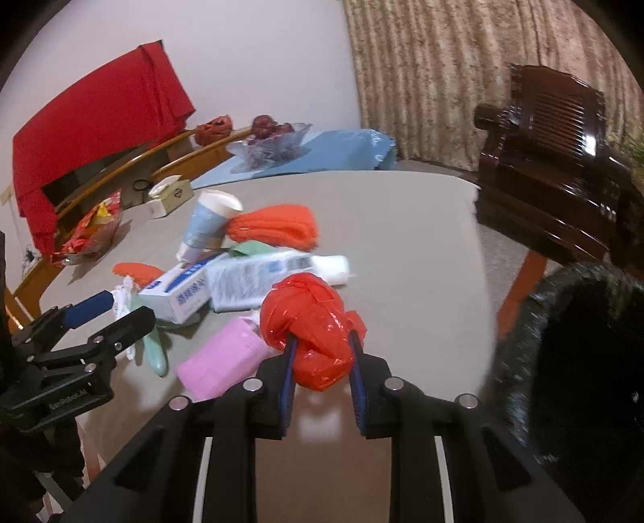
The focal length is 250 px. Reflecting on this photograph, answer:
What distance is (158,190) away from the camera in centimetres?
52.8

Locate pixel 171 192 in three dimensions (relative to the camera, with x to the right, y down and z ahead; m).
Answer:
(-0.399, -0.218, 0.544)

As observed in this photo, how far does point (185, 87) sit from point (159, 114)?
18.71 inches

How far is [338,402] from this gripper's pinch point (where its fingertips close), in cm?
5.8

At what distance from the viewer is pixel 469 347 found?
16.2 centimetres

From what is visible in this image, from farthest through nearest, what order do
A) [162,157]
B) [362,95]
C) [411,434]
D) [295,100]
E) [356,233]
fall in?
1. [362,95]
2. [295,100]
3. [162,157]
4. [356,233]
5. [411,434]

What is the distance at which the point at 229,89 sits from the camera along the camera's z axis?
4.378ft

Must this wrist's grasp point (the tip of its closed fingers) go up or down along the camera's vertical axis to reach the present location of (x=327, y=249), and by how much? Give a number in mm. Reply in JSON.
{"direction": "up", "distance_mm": 66}

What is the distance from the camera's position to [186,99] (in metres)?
0.99

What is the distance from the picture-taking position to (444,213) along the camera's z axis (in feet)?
1.01

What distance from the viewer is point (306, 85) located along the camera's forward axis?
5.557 feet

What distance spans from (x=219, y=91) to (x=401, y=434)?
1984 millimetres

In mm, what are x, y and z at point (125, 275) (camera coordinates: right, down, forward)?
(-256, 2, 248)

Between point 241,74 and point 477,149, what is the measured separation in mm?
1939

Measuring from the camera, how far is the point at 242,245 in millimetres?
242

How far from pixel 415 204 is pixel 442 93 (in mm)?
1966

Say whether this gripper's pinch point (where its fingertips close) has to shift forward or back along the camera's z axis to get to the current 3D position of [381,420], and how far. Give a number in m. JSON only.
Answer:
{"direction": "back", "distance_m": 0.065}

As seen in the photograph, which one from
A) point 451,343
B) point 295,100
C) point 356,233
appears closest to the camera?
point 451,343

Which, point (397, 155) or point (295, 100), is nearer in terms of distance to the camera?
point (295, 100)

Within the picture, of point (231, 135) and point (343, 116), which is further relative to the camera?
point (343, 116)

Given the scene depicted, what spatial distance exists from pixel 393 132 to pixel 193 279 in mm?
2427

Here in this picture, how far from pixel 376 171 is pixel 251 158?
14.83 inches

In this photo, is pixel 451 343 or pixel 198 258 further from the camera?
pixel 198 258

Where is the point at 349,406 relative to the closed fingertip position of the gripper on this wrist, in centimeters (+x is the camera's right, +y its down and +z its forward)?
(1.7, 5.3, 2.1)

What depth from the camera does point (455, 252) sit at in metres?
0.25

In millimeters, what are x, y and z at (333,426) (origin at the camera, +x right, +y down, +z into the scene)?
(7, 100, 141)

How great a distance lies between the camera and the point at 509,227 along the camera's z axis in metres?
1.00
